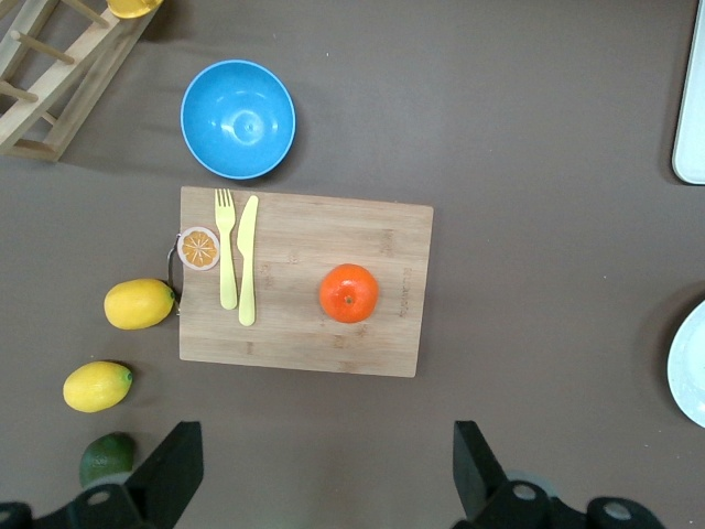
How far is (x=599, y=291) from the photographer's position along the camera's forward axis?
59.4cm

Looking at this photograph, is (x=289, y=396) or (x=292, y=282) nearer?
(x=292, y=282)

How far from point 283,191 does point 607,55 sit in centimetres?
45.2

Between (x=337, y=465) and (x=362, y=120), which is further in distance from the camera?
(x=337, y=465)

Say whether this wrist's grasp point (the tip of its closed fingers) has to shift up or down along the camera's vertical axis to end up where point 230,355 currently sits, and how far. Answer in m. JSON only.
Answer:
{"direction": "down", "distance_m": 0.057}

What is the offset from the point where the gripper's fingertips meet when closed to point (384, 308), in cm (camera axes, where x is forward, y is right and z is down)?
(41.8, 5.0, -1.0)

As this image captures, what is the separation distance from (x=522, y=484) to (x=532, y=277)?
52.4 centimetres

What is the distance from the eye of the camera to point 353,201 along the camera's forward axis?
1.833 ft

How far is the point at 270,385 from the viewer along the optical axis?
24.06 inches

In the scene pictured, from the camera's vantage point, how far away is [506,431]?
2.056 ft

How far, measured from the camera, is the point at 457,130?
0.556 m

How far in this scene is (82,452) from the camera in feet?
2.052

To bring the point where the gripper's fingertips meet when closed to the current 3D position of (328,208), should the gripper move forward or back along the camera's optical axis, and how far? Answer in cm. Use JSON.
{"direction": "forward", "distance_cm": 39.5}

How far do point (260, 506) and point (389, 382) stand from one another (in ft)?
0.910

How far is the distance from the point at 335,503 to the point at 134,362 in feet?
1.189

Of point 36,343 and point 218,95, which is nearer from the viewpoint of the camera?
point 218,95

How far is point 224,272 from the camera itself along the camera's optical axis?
0.567 m

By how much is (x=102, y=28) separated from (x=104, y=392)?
17.54 inches

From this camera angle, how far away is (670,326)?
0.603m

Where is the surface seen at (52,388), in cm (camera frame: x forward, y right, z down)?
(60.9, -43.7, 17.1)

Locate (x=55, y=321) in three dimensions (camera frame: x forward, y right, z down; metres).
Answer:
(0.592, -0.420, 0.073)

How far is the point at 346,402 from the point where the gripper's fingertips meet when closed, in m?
0.471

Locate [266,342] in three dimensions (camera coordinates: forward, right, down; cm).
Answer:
(58.9, -12.4, 10.1)

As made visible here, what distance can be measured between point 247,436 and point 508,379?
389 millimetres

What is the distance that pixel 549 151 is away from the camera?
1.842 feet
